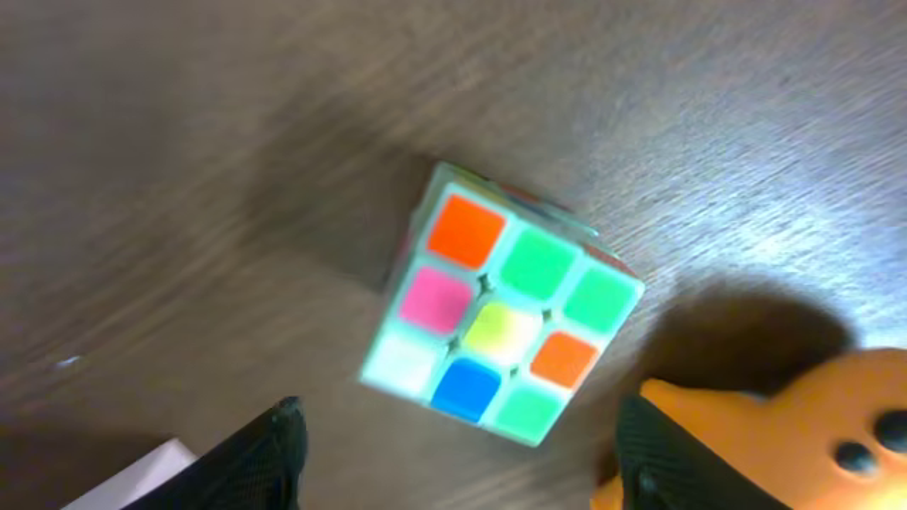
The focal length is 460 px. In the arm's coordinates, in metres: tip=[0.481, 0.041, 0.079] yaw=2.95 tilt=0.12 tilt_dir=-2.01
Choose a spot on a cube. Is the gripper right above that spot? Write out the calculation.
Cube: at (515, 295)
Going straight down, the gripper lands at: (446, 354)
Offset right in the image ~ 0.017 m
Offset up in the image ~ 0.017 m
Image right, in the arm's axes = (cos(yaw), sin(yaw)) = (cos(2.95), sin(2.95)) = (-0.982, 0.190)
Image up, in the arm's axes = (-sin(yaw), cos(yaw)) = (-0.190, -0.982)
Move = offset right * image right + offset up * image up = 0.017 * (-0.982, 0.190) + 0.017 * (-0.190, -0.982) = (-0.020, -0.013) m
Goal = tip + move = (0.481, 0.041) + (-0.020, -0.013) = (0.461, 0.028) m
Length of the move = sqrt((-0.020)**2 + (-0.013)**2) = 0.024 m
Lined up (within 0.02 m)? 0.024 >= 0.02, so no
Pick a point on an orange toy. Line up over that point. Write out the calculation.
Orange toy: at (801, 451)
Going straight down, the gripper lands at: (446, 354)
Offset right in the image ~ 0.119 m
Offset up in the image ~ -0.048 m
Image right, in the arm's axes = (cos(yaw), sin(yaw)) = (cos(2.95), sin(2.95)) = (-0.982, 0.190)
Image up, in the arm's axes = (-sin(yaw), cos(yaw)) = (-0.190, -0.982)
Move = offset right * image right + offset up * image up = 0.119 * (-0.982, 0.190) + (-0.048) * (-0.190, -0.982) = (-0.108, 0.070) m
Goal = tip + move = (0.481, 0.041) + (-0.108, 0.070) = (0.373, 0.111) m
Length of the move = sqrt((-0.108)**2 + 0.070**2) = 0.129 m
Lined up before moving (within 0.02 m)? 0.129 >= 0.02, so no
